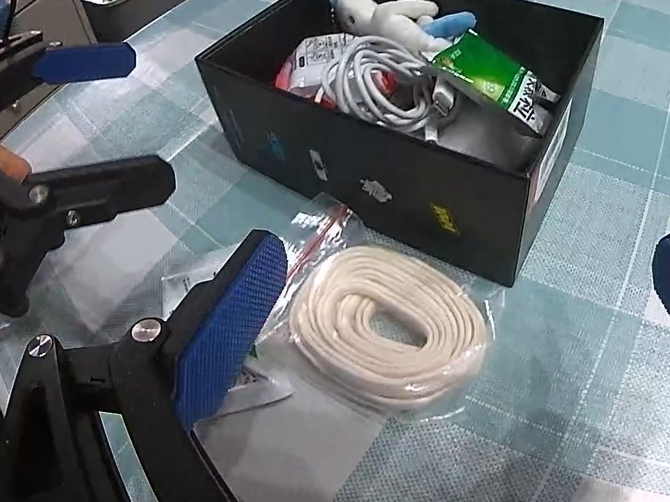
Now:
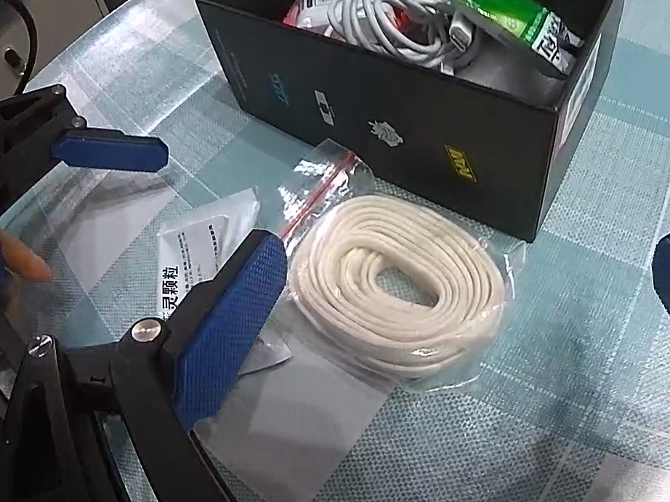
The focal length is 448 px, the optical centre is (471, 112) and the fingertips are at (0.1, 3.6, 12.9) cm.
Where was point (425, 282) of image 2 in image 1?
[415, 325]
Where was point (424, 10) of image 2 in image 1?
[410, 73]
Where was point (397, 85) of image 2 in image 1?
[385, 149]
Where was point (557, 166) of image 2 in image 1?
[532, 219]
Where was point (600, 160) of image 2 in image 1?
[574, 209]
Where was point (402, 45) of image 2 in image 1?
[389, 111]
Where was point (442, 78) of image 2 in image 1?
[425, 145]
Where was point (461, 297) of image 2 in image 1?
[447, 338]
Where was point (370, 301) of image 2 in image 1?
[364, 342]
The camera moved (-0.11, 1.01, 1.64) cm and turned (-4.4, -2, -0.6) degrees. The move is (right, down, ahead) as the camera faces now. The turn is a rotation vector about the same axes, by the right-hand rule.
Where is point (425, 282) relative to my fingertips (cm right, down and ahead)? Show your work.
Same point in image 1: (415, 325)
Lens distortion: too large to triangulate
Depth ≈ 14.4 cm
Right of the camera ≈ -1.5 cm
Down from the camera ≈ 5.7 cm
Offset = (right, down, depth) − fingertips = (-1.5, 5.7, 14.4) − (0.1, 3.6, 12.9) = (-1.6, 2.1, 1.5) cm
Between the fingers? no
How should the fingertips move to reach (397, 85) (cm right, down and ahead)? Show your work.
Same point in image 1: (385, 149)
Lens distortion: small
Without the rotation = (385, 149) rotated by (4.4, 2, 0.6) degrees = (401, 114)
Parallax in y = 114 − 85 = 29 px
Pixels from centre = 114 − 112 = 2 px
Depth = (focal length × move down − pixels from centre × move ahead) ÷ parallax = (448 × 1.01 − 2 × 1.64) ÷ 29 = (452.48 − 3.28) ÷ 29 = 449.2 ÷ 29 = 15.5 cm
Right of the camera = (x − centre x) × depth ÷ focal length = (397 − 471) × 15.5 ÷ 448 = -2.6 cm
Down from the camera = (y − centre y) × depth ÷ focal length = (85 − 112) × 15.5 ÷ 448 = -0.9 cm
Offset = (right, down, depth) − fingertips = (-2.6, -0.9, 15.5) − (0.1, 3.6, 12.9) = (-2.7, -4.5, 2.6) cm
Between the fingers? no
